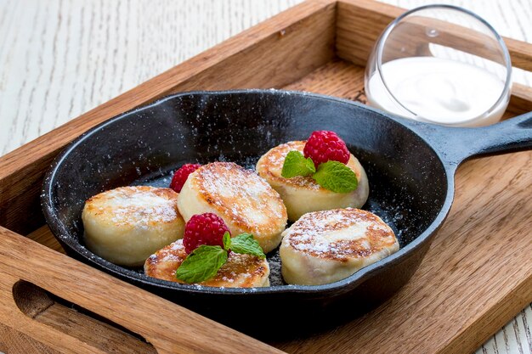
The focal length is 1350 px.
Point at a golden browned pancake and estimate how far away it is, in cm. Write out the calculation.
Location: (224, 275)
Edge pixels: (146, 261), (268, 274)
Span in pixels = sqrt((268 - 146)^2 + (274 - 261)^2) = 123 px
Physical span ≈ 4.8 cm
Distance = focal length * physical span / span in pixels = 1350 * 4.8 / 123 = 52.7 cm
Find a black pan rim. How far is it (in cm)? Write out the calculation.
Location: (272, 289)
Edge pixels: (41, 205), (445, 215)
Span in pixels = sqrt((445 - 41)^2 + (215 - 205)^2) = 404 px
Physical span ≈ 15.3 cm
Distance = focal length * physical span / span in pixels = 1350 * 15.3 / 404 = 51.1 cm
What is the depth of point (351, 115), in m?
0.63
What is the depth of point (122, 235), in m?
0.55
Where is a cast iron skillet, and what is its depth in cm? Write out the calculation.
Location: (242, 141)
Edge pixels: (45, 185), (528, 148)
Span in pixels = sqrt((528 - 45)^2 + (185 - 148)^2) = 484 px
Physical span ≈ 21.7 cm
Distance = focal length * physical span / span in pixels = 1350 * 21.7 / 484 = 60.5 cm
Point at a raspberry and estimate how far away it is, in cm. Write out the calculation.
Location: (204, 231)
Edge pixels: (183, 239), (224, 223)
Span in pixels = sqrt((224 - 183)^2 + (239 - 223)^2) = 44 px
Physical span ≈ 1.7 cm
Distance = focal length * physical span / span in pixels = 1350 * 1.7 / 44 = 52.2 cm
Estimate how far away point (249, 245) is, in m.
0.53
